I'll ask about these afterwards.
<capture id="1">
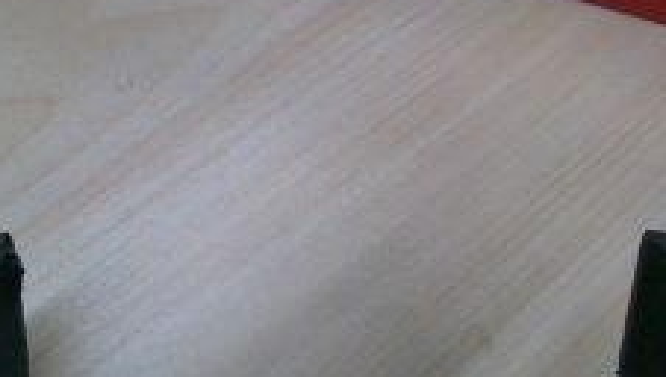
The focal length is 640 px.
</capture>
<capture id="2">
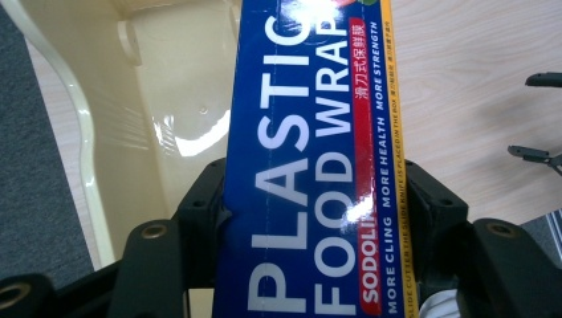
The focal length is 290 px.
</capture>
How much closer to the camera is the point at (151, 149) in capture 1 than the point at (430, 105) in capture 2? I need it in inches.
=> 11.8 inches
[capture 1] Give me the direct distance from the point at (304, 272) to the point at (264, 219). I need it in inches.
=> 0.5 inches
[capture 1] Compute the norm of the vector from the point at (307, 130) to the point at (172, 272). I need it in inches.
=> 1.6 inches
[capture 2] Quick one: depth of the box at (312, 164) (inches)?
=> 3.4 inches
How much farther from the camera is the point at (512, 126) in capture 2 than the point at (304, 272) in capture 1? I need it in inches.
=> 12.9 inches
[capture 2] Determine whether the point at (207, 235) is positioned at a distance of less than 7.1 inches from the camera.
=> Yes
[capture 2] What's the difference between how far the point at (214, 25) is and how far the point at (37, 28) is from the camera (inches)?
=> 7.6 inches
